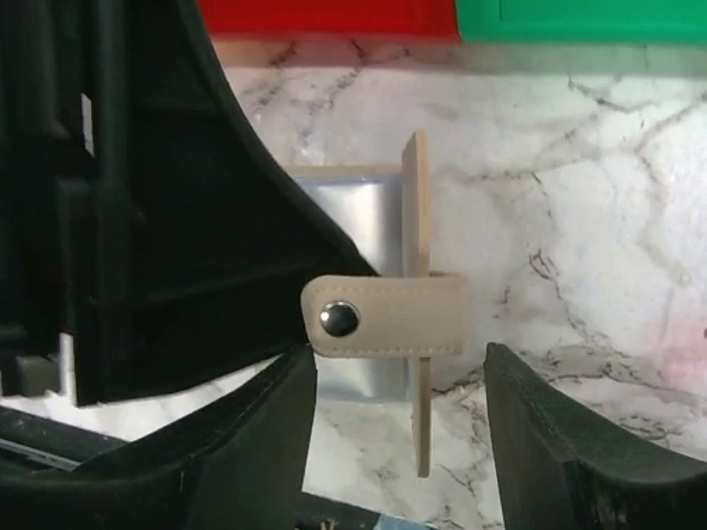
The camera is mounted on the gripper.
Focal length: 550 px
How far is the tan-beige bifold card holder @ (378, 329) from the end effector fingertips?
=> 0.011 m
